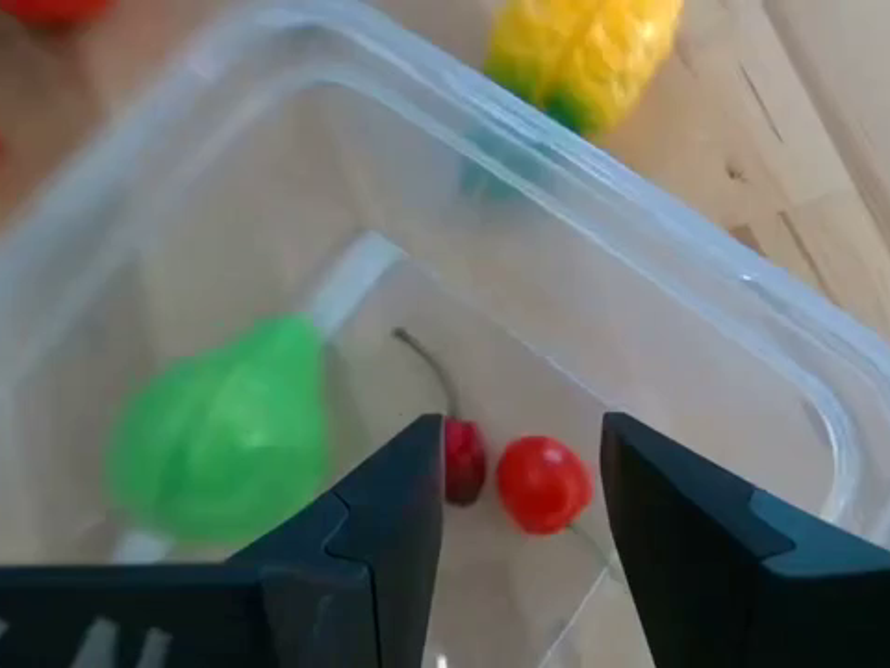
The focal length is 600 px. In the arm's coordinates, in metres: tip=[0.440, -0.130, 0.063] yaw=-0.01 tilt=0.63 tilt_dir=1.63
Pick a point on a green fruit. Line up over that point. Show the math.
Green fruit: pixel (216, 464)
Going straight down, the gripper lands at: (517, 459)
Error right in the picture ≈ -0.071 m
Error up in the picture ≈ -0.004 m
Picture right, in the arm's axes = (cos(yaw), sin(yaw)) = (cos(-0.01), sin(-0.01)) = (1.000, -0.010)
Picture up, in the arm's axes = (-sin(yaw), cos(yaw)) = (0.010, 1.000)
Move = error right × picture right + error up × picture up = -0.071 × (1.000, -0.010) + (-0.004) × (0.010, 1.000) = (-0.071, -0.003) m
Target = tip + move = (0.440, -0.130) + (-0.071, -0.003) = (0.369, -0.133) m
Distance to move = √((-0.071)² + (-0.003)²) = 0.071 m
Lined up already (within 0.02 m)? 0.071 ≥ 0.02, so no
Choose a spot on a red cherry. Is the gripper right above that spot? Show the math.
Red cherry: pixel (546, 485)
Going straight down, the gripper lands at: (517, 459)
Error right in the picture ≈ 0.007 m
Error up in the picture ≈ -0.007 m
Picture right, in the arm's axes = (cos(yaw), sin(yaw)) = (cos(-0.01), sin(-0.01)) = (1.000, -0.010)
Picture up, in the arm's axes = (-sin(yaw), cos(yaw)) = (0.010, 1.000)
Move = error right × picture right + error up × picture up = 0.007 × (1.000, -0.010) + (-0.007) × (0.010, 1.000) = (0.007, -0.007) m
Target = tip + move = (0.440, -0.130) + (0.007, -0.007) = (0.447, -0.137) m
Distance to move = √(0.007² + (-0.007)²) = 0.010 m
Lined up (within 0.02 m)? 0.010 < 0.02, so yes
